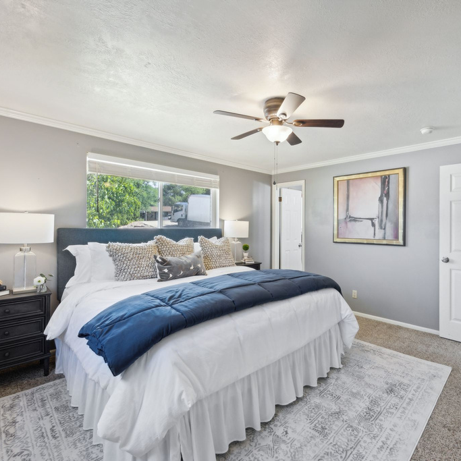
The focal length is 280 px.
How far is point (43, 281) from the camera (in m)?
2.533
